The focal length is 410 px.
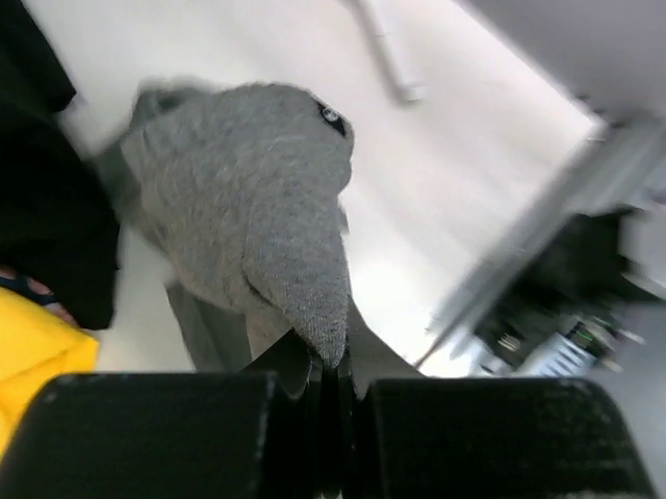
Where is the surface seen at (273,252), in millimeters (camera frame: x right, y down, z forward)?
(-17, 0, 110)

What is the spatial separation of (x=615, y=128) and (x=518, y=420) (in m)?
0.67

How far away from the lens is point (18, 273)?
13.74 inches

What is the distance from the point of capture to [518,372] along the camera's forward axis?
16.74 inches

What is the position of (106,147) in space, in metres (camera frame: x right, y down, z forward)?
(-0.248, -0.114, 0.433)

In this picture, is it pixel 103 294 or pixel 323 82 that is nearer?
pixel 103 294

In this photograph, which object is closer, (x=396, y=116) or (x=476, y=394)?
(x=476, y=394)

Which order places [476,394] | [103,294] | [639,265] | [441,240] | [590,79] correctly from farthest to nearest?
1. [590,79]
2. [441,240]
3. [103,294]
4. [639,265]
5. [476,394]

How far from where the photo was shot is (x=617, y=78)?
0.54 m

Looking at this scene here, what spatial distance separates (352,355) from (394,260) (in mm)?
367

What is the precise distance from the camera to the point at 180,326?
398 millimetres

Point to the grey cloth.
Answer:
(250, 198)

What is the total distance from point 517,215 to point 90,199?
0.46 m

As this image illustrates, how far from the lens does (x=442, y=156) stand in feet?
1.61

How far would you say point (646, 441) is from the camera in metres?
0.42

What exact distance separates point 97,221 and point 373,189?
284 mm

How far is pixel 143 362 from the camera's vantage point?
15.16 inches

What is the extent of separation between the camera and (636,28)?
49.2 cm
